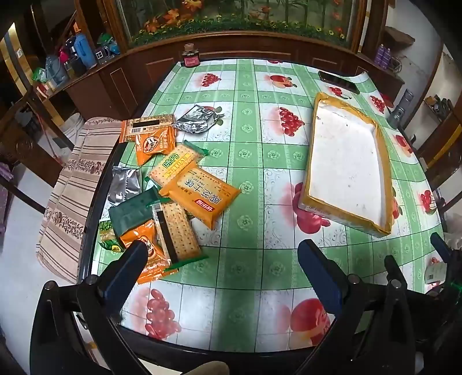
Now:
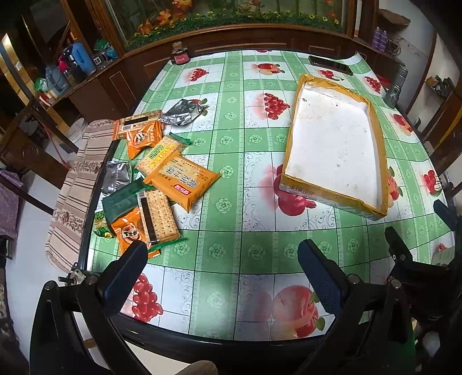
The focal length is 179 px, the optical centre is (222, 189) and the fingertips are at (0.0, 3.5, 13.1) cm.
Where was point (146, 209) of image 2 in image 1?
[164, 223]
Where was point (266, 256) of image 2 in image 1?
[286, 272]
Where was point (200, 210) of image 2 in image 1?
[220, 227]
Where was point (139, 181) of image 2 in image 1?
[152, 192]
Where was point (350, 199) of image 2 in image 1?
[363, 220]
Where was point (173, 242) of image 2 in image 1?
[195, 260]
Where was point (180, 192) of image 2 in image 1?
[202, 208]
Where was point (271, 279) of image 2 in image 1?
[290, 294]
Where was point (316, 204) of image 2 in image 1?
[330, 223]
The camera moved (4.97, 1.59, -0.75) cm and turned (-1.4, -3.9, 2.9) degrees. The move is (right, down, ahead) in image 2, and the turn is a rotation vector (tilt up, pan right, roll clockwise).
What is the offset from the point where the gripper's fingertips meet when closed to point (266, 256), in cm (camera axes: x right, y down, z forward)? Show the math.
Match in image 1: (286, 272)
Lens distortion: too large to triangulate
Depth: about 21.7 cm
Right of the camera: about 5.8 cm
Down from the camera: about 8.7 cm
From the fingertips = (right, down, depth) - fingertips = (5.8, 8.7, 21.7) - (0.0, 3.5, 13.1) = (5.8, 5.2, 8.6) cm
Between the fingers? no
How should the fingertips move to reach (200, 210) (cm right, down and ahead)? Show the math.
Match in image 1: (220, 227)
Lens distortion: small
Without the rotation = (220, 227) rotated by (1.4, 3.9, -2.9) degrees = (234, 222)
Disparity in x = 234 - 200 = 34 px
Pixels from centre = 234 - 222 = 12 px
Depth = (focal length * move right - pixels from centre * move ahead) / disparity = (179 * 4.97 - 12 * (-0.75)) / 34 = (889.63 - (-9)) / 34 = 898.63 / 34 = 26.4 cm
Right of the camera = (x - centre x) * depth / focal length = (200 - 222) * 26.4 / 179 = -3.2 cm
Down from the camera = (y - centre y) * depth / focal length = (210 - 189) * 26.4 / 179 = 3.1 cm
From the fingertips = (right, down, depth) - fingertips = (-3.2, 3.1, 26.4) - (0.0, 3.5, 13.1) = (-3.2, -0.4, 13.3) cm
Between the fingers? no
